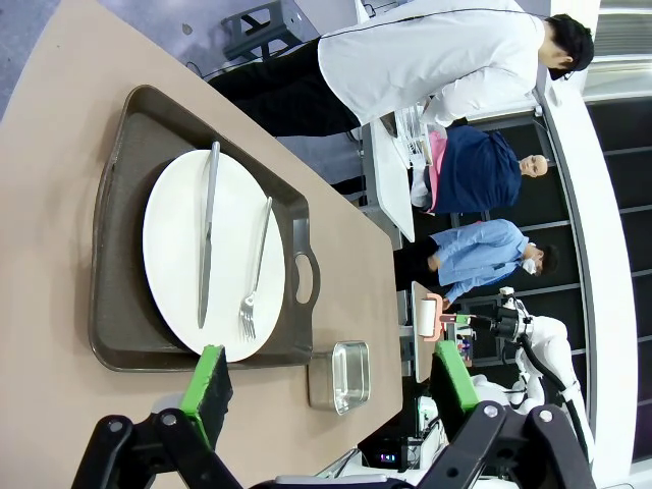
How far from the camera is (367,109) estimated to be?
115.8 centimetres

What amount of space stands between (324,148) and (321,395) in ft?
9.435

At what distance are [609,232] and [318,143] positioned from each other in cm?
385.6

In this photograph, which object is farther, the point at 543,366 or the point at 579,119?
the point at 579,119

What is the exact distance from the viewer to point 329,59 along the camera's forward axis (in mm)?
1071

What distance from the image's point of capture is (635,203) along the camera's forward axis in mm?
3722

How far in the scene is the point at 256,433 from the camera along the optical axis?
1.502 ft

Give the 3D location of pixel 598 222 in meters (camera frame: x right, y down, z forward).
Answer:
(3.540, -0.356, 3.860)

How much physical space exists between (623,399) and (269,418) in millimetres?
4921

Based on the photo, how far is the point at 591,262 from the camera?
3.822m

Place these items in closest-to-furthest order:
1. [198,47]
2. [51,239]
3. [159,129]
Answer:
[51,239], [159,129], [198,47]

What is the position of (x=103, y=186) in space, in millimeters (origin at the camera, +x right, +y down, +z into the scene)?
(-203, -58, 294)

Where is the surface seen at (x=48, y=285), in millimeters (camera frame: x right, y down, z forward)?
(-226, 29, 242)

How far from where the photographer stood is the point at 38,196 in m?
0.240

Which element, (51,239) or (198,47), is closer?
(51,239)

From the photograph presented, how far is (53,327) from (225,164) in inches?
11.56

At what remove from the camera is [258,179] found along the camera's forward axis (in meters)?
0.542

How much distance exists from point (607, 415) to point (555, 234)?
2.500m

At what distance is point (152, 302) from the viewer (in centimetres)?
34.5

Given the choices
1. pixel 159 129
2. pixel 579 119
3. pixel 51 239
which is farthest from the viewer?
pixel 579 119

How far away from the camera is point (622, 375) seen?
3309 mm

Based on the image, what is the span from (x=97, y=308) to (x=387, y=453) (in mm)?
2697
